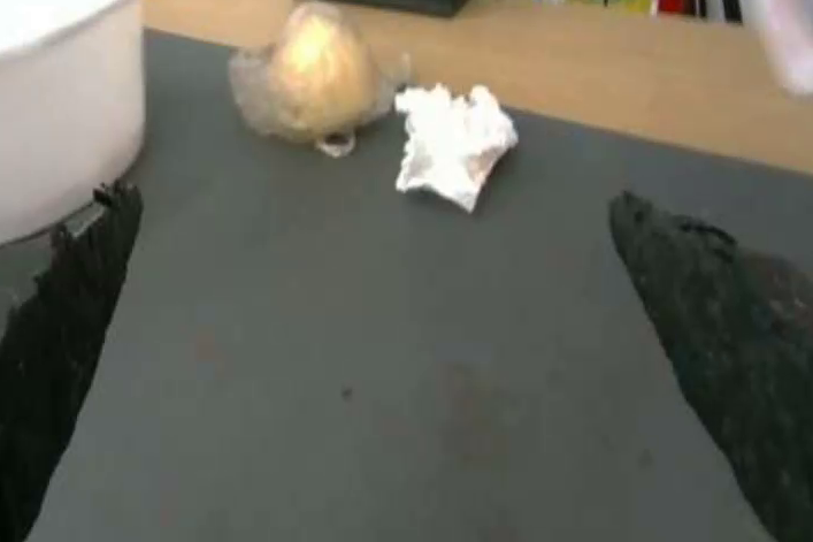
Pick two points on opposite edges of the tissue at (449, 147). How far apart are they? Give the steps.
Real size ~ 7.0 cm
Edge pixels: (404, 147), (513, 147)
Size in pixels = 513 - 404 = 109 px
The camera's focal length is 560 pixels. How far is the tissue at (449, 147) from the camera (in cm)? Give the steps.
Depth = focal length * real size / size in pixels = 560 * 7.0 / 109 = 36.0 cm
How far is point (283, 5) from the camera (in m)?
0.660
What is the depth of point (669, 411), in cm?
24.0
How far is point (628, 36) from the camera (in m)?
0.551
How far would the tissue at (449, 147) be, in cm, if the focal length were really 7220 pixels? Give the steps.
Depth = focal length * real size / size in pixels = 7220 * 7.0 / 109 = 463.7 cm
